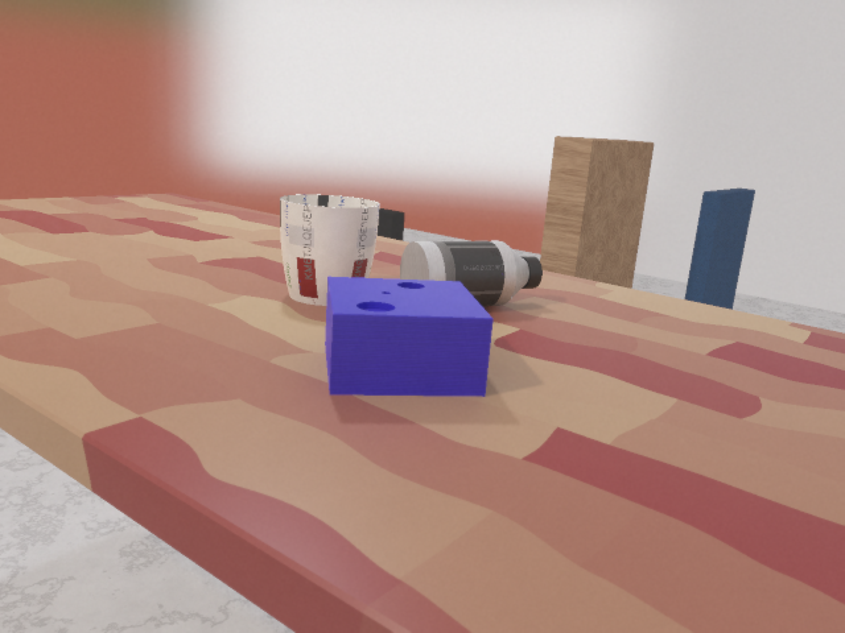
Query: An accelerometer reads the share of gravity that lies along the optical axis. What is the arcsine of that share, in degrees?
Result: 15
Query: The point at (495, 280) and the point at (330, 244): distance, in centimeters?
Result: 14.4
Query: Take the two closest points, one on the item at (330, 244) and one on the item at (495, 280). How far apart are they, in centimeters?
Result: 2.4
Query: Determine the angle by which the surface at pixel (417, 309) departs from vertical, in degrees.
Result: 90
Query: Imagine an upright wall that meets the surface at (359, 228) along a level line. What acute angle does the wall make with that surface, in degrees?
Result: 2
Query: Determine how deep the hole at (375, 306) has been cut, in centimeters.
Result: 0.4
